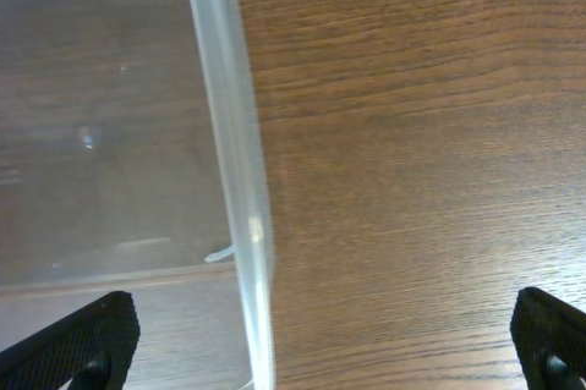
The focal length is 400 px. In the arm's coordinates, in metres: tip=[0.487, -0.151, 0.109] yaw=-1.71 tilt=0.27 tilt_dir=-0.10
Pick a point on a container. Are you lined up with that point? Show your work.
Container: pixel (102, 186)
Going straight down, the gripper lands at: (328, 193)
Error right in the picture ≈ -0.120 m
Error up in the picture ≈ 0.002 m
Picture right, in the arm's axes = (cos(yaw), sin(yaw)) = (cos(-1.71), sin(-1.71)) = (-0.139, -0.990)
Picture up, in the arm's axes = (-sin(yaw), cos(yaw)) = (0.990, -0.139)
Move = error right × picture right + error up × picture up = -0.120 × (-0.139, -0.990) + 0.002 × (0.990, -0.139) = (0.019, 0.119) m
New position = tip + move = (0.487, -0.151) + (0.019, 0.119) = (0.506, -0.032) m
Length of the move = √(0.019² + 0.119²) = 0.121 m
Lined up (within 0.02 m)? 0.121 ≥ 0.02, so no
